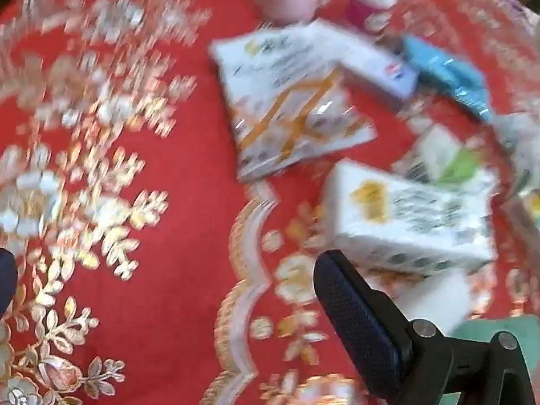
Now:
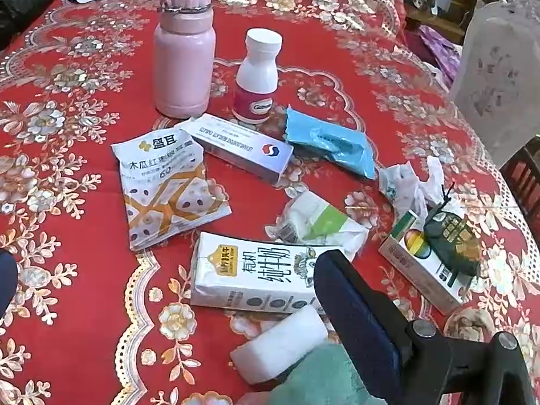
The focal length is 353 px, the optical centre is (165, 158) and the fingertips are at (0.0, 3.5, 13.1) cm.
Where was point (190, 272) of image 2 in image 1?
[319, 213]
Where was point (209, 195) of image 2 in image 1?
[347, 113]
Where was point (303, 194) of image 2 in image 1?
[432, 129]
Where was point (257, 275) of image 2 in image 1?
[407, 224]
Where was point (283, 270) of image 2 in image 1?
[432, 220]
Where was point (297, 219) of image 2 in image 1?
[433, 158]
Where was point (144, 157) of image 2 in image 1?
[252, 61]
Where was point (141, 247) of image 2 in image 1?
[252, 175]
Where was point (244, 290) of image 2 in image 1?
[392, 243]
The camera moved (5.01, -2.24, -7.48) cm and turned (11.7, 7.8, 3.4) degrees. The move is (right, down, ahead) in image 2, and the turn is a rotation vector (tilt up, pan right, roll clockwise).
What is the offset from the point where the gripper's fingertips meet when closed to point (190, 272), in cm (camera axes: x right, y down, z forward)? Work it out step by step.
Match in image 1: (319, 213)
Lens distortion: too large to triangulate
Estimated depth: about 26.9 cm
Right of the camera: about 2.0 cm
Down from the camera: about 9.0 cm
Offset = (right, down, depth) - fingertips = (2.0, 9.0, 26.9) - (0.0, 3.5, 13.1) = (2.0, 5.5, 13.8) cm
Between the fingers? no
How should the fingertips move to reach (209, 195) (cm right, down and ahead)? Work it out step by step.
Match in image 1: (347, 113)
Lens distortion: too large to triangulate
Estimated depth: about 28.7 cm
Right of the camera = (x - centre x) * depth / focal length = (209 - 165) * 28.7 / 353 = 3.6 cm
Down from the camera = (y - centre y) * depth / focal length = (195 - 158) * 28.7 / 353 = 3.0 cm
Offset = (right, down, depth) - fingertips = (3.6, 3.0, 28.7) - (0.0, 3.5, 13.1) = (3.6, -0.5, 15.6) cm
Between the fingers? no
